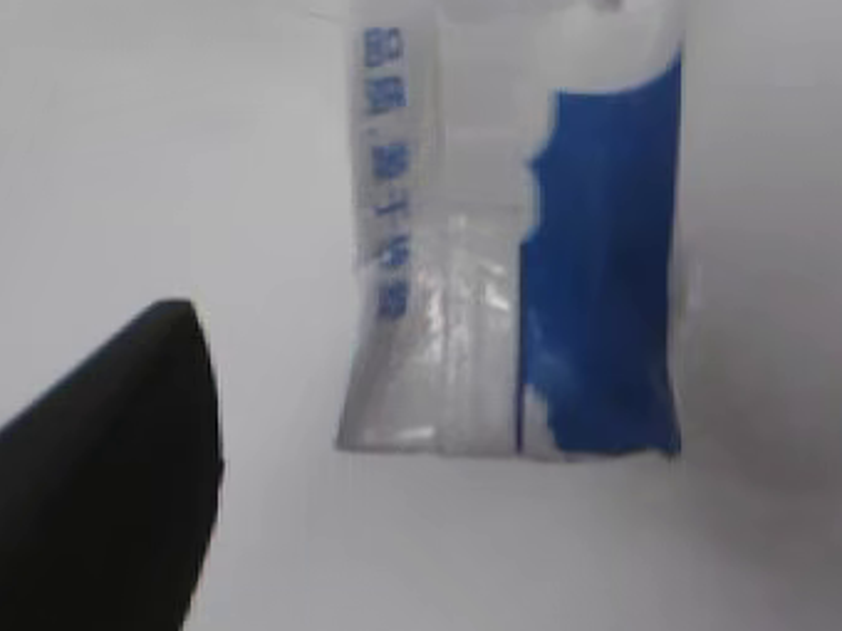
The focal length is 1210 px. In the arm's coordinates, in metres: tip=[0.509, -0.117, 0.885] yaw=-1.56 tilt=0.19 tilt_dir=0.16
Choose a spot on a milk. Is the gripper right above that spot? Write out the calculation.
Milk: at (511, 149)
Going straight down, the gripper lands at: (541, 395)
Error right in the image ~ -0.003 m
Error up in the image ~ 0.025 m
Image right, in the arm's axes = (cos(yaw), sin(yaw)) = (cos(-1.56), sin(-1.56)) = (0.011, -1.000)
Image up, in the arm's axes = (-sin(yaw), cos(yaw)) = (1.000, 0.011)
Move = error right * image right + error up * image up = -0.003 * (0.011, -1.000) + 0.025 * (1.000, 0.011) = (0.025, 0.003) m
Target = tip + move = (0.509, -0.117) + (0.025, 0.003) = (0.534, -0.114) m
Distance to move = sqrt(0.025**2 + 0.003**2) = 0.025 m
Lined up (within 0.02 m)? 0.025 >= 0.02, so no
